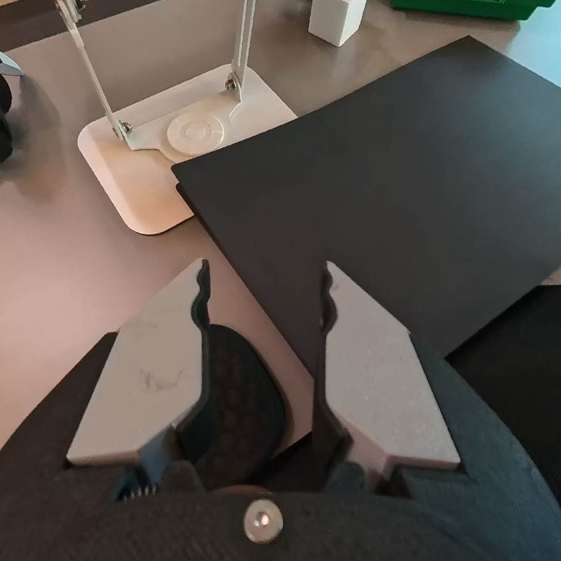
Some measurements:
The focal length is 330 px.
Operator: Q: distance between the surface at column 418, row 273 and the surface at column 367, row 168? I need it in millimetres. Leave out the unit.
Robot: 127
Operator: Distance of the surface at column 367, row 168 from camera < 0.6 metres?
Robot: Yes.
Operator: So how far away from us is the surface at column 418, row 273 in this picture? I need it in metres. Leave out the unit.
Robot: 0.298
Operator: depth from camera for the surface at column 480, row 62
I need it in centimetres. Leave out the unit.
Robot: 43.4
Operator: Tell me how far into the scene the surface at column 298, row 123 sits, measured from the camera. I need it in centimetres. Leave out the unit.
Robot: 37.5
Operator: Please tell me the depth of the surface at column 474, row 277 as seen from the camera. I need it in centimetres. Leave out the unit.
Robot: 29.7
